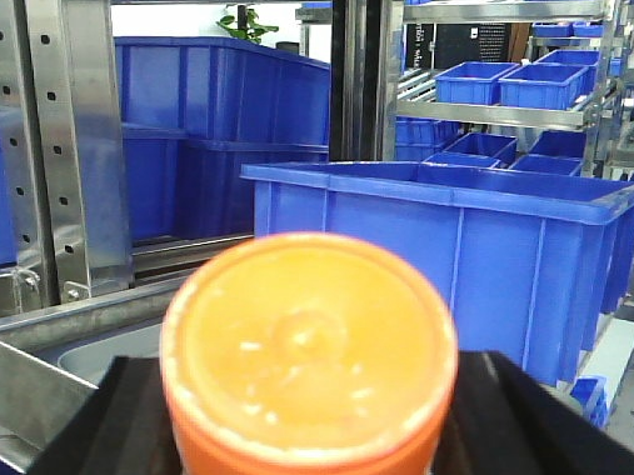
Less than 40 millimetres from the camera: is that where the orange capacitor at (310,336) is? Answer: No.
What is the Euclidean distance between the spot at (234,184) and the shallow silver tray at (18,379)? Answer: Approx. 562 millimetres.
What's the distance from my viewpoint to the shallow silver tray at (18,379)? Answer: Approx. 494 millimetres.
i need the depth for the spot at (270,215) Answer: Approx. 651 millimetres.
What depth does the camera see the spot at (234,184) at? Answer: Approx. 1009 millimetres.
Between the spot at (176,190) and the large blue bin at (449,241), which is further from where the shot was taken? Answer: The spot at (176,190).
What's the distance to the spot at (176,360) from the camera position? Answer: Approx. 91 millimetres.
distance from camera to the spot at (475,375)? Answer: Approx. 107 millimetres.
